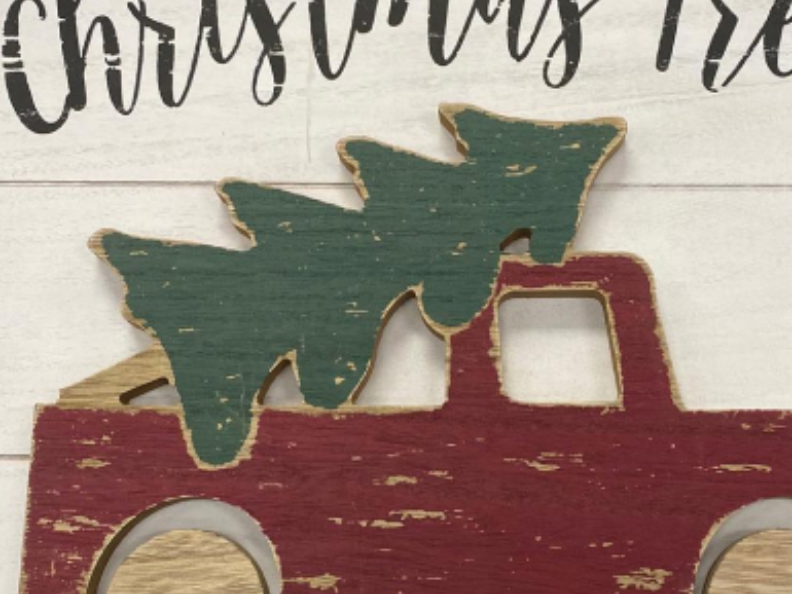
[request] what's the real distance the red wooden truck cutout near [490, 500] to the green christmas tree cutout near [350, 266]
I need it in mm. Just the number.
[reply] 96
[request] Estimate how far from the lens the green christmas tree cutout near [350, 266] is. I need it in mm. Just the number.
[reply] 568
[request] Depth to the red wooden truck cutout near [490, 500], please. I need it in mm. Just the number.
[reply] 553
